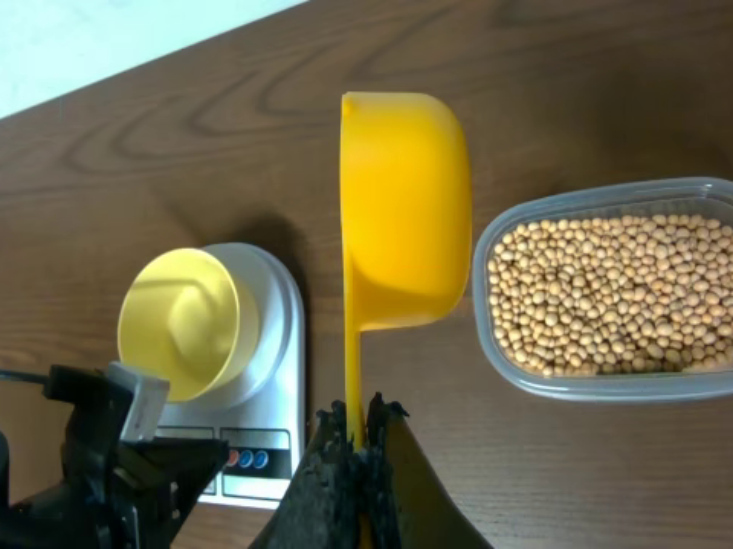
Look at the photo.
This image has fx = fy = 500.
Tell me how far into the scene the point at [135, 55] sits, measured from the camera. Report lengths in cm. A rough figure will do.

~57 cm

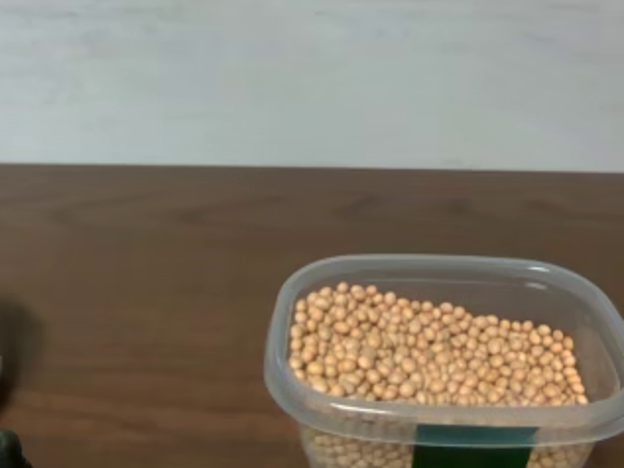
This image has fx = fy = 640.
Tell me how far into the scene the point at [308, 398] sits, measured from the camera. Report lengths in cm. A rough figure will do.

~24 cm

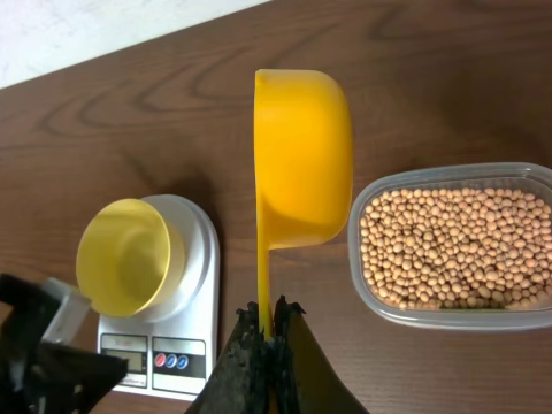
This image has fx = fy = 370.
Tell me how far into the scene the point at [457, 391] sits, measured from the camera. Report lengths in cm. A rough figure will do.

~32 cm

